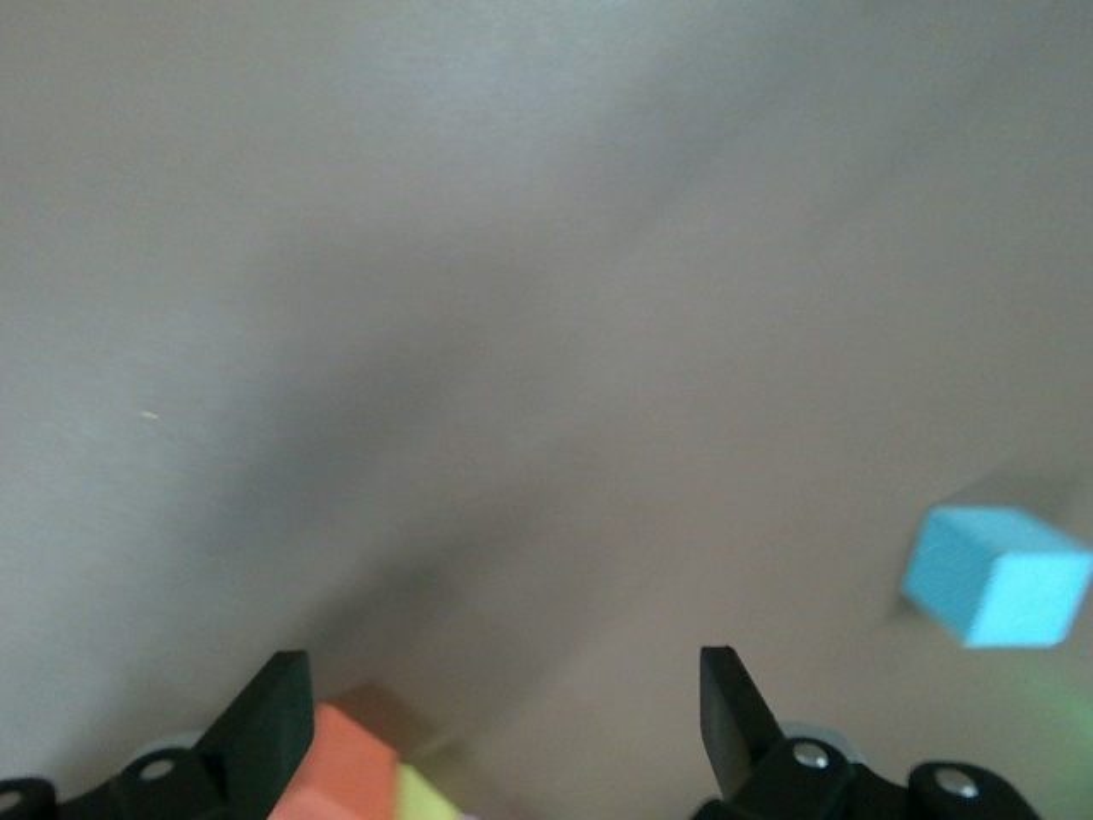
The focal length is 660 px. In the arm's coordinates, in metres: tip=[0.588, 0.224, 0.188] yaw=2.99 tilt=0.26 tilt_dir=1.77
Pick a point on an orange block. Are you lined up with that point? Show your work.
Orange block: at (347, 776)
Spot straight below the gripper: (489, 398)
Error right in the picture ≈ -0.088 m
Error up in the picture ≈ -0.203 m
Picture right, in the arm's axes = (cos(yaw), sin(yaw)) = (cos(2.99), sin(2.99)) = (-0.989, 0.151)
Picture up, in the arm's axes = (-sin(yaw), cos(yaw)) = (-0.151, -0.989)
Move = error right × picture right + error up × picture up = -0.088 × (-0.989, 0.151) + (-0.203) × (-0.151, -0.989) = (0.118, 0.187) m
Target = tip + move = (0.588, 0.224) + (0.118, 0.187) = (0.706, 0.411) m
Length of the move = √(0.118² + 0.187²) = 0.221 m
Lined up (within 0.02 m)? 0.221 ≥ 0.02, so no
